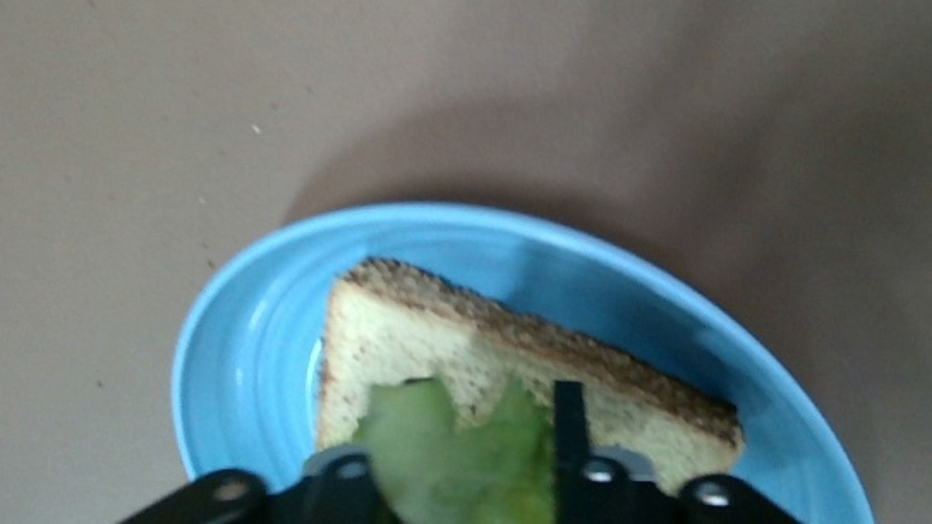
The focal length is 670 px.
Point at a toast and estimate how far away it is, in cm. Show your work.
Pixel: (502, 339)
Endpoints: (322, 350), (704, 393)
Apparent size = √((704 - 322)² + (393 - 350)²) = 384 px
Actual size ≈ 10.1 cm
Distance = focal length × actual size / apparent size = 670 × 10.1 / 384 = 17.6 cm
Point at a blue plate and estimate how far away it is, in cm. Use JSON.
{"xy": [244, 351], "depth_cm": 20.3}
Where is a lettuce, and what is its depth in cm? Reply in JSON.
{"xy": [466, 469], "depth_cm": 13.8}
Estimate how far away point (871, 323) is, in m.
0.157
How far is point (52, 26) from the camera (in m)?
0.195
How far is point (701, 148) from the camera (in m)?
0.153
